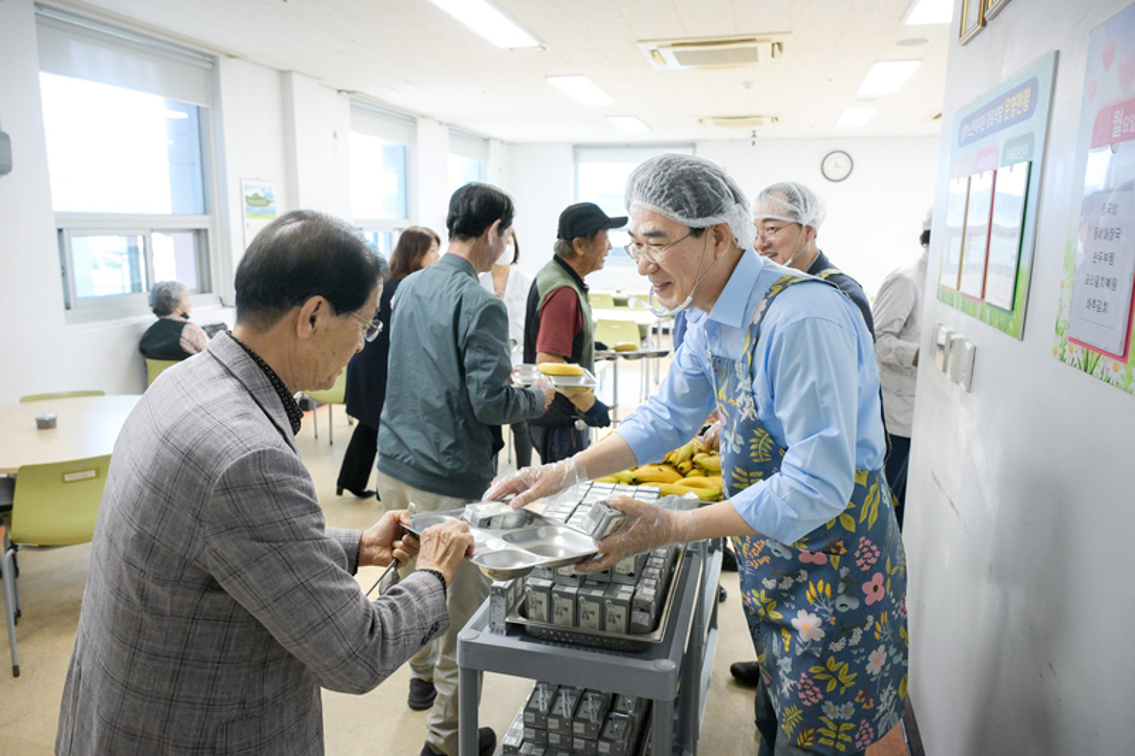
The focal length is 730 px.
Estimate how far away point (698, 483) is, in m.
2.418
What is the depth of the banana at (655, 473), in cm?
251.0
